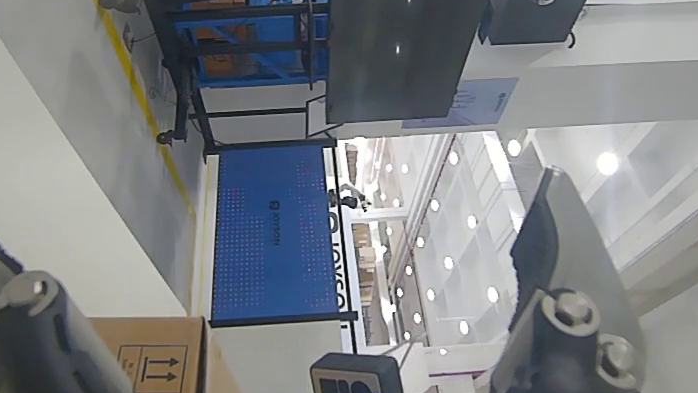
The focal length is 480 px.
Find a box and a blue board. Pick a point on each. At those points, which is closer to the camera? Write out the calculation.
Box: at (195, 390), depth ≈ 29.9 cm
Blue board: at (275, 269), depth ≈ 345.2 cm
Compare the depths: 29.9 < 345.2
Closer: box
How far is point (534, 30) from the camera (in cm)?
339.4
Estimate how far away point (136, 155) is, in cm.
244.1
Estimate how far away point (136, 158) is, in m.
2.437
